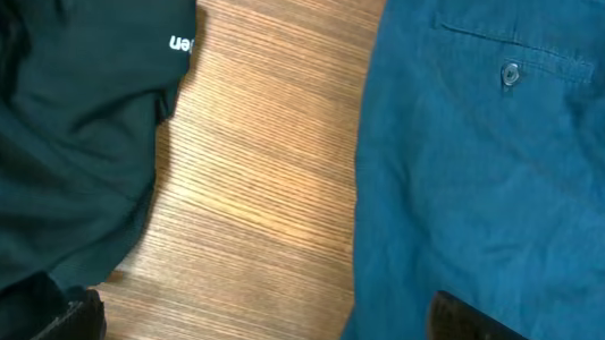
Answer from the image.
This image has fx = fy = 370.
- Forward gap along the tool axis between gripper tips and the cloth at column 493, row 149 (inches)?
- Approx. 6.4 in.
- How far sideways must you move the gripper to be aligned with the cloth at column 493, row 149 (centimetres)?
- Roughly 15.4 cm to the right.
